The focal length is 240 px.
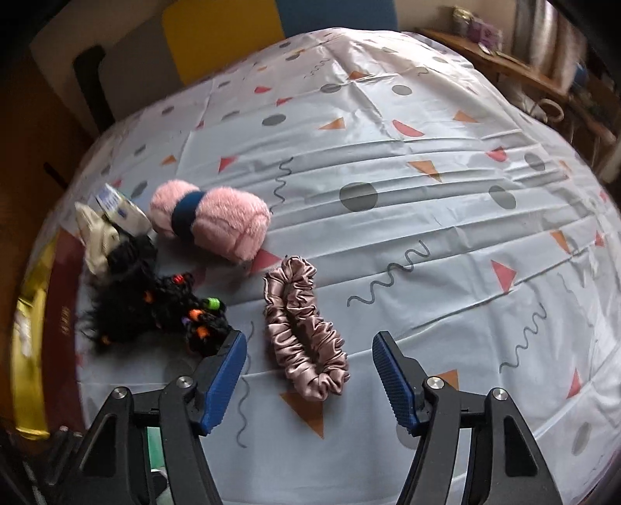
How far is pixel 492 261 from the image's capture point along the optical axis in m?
0.139

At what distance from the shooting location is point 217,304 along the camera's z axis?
0.446 feet

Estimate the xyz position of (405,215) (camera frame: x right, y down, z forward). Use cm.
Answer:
(7.3, -4.2, 16.6)

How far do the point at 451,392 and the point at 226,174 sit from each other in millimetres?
248

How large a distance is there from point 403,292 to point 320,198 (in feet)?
0.317

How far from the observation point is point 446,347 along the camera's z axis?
0.125 meters

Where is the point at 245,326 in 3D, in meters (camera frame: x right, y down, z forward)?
(-0.042, 0.036, 0.152)

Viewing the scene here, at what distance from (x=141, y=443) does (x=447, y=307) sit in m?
0.173

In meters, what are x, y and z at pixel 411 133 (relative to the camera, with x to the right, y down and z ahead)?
(0.108, -0.143, 0.203)

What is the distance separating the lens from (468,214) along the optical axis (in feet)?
0.516

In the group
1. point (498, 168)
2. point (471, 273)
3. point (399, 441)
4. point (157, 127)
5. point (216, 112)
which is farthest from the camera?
point (157, 127)

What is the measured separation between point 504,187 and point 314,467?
0.276 meters

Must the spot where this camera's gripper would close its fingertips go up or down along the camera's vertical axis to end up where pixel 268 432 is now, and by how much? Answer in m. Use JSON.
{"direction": "down", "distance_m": 0.061}

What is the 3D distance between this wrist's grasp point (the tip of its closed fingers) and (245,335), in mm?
47

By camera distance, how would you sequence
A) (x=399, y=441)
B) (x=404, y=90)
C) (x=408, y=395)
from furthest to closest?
(x=404, y=90)
(x=399, y=441)
(x=408, y=395)

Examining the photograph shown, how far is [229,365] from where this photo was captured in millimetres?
91

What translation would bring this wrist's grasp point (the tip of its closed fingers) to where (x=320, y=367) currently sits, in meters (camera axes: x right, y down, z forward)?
(0.005, 0.016, -0.006)

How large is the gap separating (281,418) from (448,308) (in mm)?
124

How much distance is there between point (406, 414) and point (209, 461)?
13.6 cm

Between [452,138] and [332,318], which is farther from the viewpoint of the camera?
[452,138]

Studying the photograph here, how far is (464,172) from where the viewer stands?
17.5 cm

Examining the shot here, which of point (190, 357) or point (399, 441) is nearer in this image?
point (399, 441)

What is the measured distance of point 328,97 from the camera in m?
0.251

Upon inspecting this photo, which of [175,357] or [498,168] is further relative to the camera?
[498,168]

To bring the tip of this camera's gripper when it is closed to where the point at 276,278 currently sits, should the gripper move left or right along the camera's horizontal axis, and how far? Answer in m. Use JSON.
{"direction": "left", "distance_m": 0.020}

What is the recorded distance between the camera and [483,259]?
0.463 ft

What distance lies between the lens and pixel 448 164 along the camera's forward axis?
180 mm
